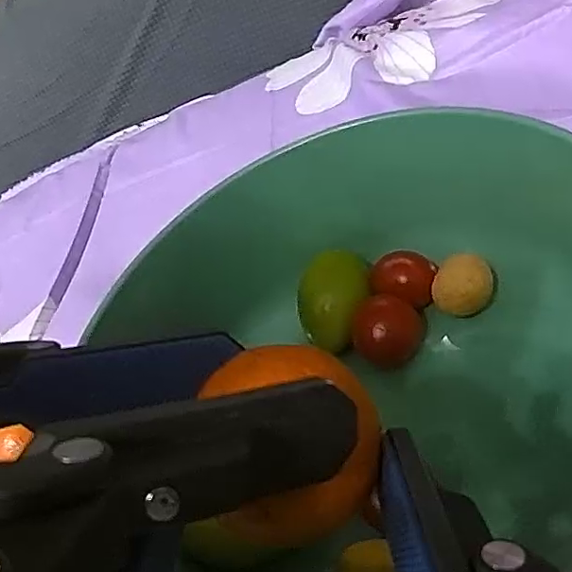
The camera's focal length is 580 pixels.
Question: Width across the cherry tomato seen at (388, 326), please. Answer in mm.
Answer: 29 millimetres

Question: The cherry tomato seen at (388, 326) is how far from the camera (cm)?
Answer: 23 centimetres

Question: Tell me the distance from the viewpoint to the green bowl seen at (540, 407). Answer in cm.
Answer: 20 centimetres

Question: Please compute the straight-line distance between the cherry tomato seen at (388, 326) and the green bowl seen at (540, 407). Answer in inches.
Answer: 3 inches

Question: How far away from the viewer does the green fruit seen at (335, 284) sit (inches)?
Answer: 10 inches

